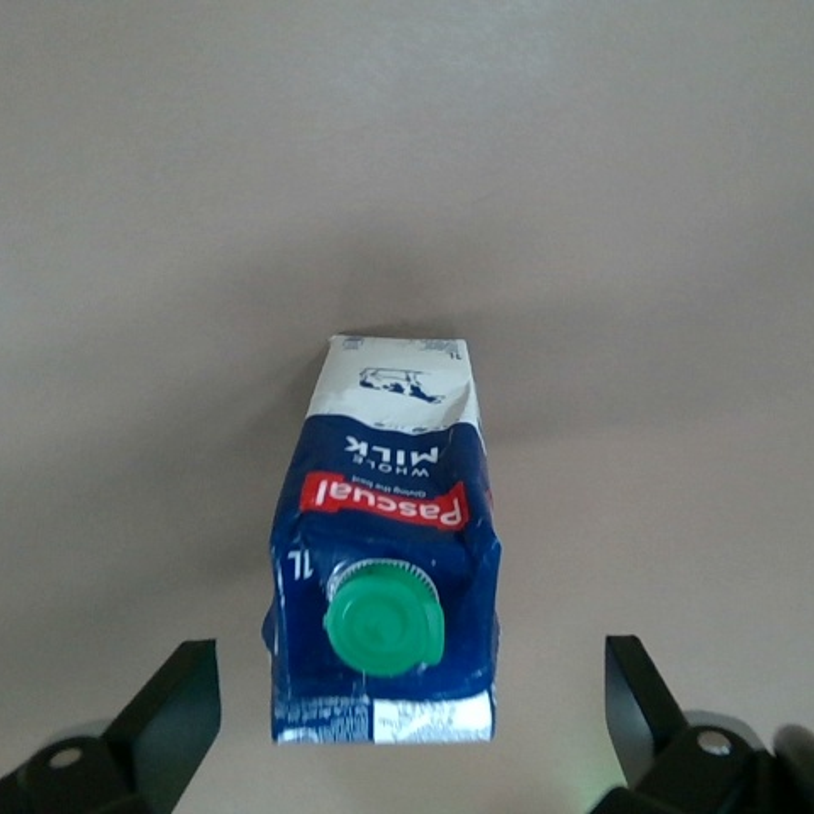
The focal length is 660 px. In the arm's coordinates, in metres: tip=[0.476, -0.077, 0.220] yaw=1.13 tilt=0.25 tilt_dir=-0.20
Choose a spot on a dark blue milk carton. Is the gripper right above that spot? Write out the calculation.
Dark blue milk carton: at (380, 631)
Spot straight below the gripper: (410, 580)
Gap right in the picture: about -0.009 m
Gap up in the picture: about -0.013 m
Picture right, in the arm's axes = (cos(yaw), sin(yaw)) = (cos(1.13), sin(1.13)) = (0.427, 0.904)
Picture up, in the arm's axes = (-sin(yaw), cos(yaw)) = (-0.904, 0.427)
Move = gap right * picture right + gap up * picture up = -0.009 * (0.427, 0.904) + (-0.013) * (-0.904, 0.427) = (0.008, -0.014) m
Target = tip + move = (0.476, -0.077) + (0.008, -0.014) = (0.484, -0.091) m
Length of the move = sqrt(0.008^2 + (-0.014)^2) = 0.016 m
Lined up (within 0.02 m)? 0.016 < 0.02, so yes
